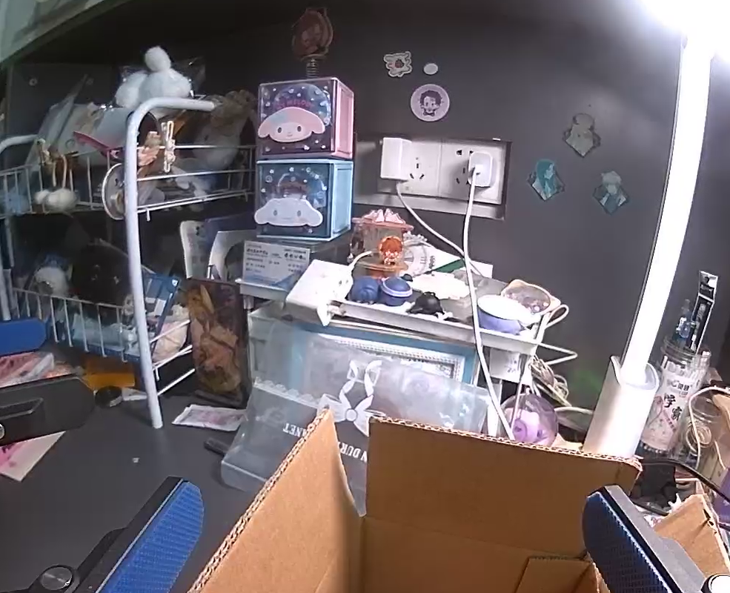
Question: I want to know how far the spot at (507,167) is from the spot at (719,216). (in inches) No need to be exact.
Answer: 11in.

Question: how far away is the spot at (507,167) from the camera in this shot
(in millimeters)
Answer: 536mm.

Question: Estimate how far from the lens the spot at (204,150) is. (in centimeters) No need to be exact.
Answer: 55cm.

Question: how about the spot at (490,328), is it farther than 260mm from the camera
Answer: Yes.

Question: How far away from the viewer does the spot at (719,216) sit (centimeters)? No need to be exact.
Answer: 43cm.

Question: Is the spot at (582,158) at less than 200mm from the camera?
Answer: No.

